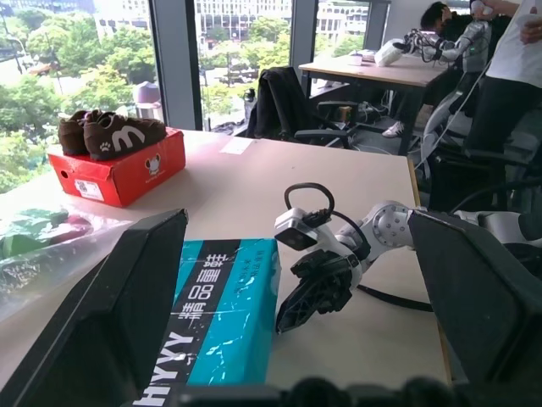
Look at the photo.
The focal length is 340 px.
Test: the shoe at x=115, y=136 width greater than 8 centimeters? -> no
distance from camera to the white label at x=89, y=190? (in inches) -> around 21.3 inches
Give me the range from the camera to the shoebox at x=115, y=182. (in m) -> around 0.528 meters
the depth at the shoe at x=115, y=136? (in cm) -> around 52.2 centimeters
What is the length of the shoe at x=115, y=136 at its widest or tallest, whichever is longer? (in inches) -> around 5.2 inches
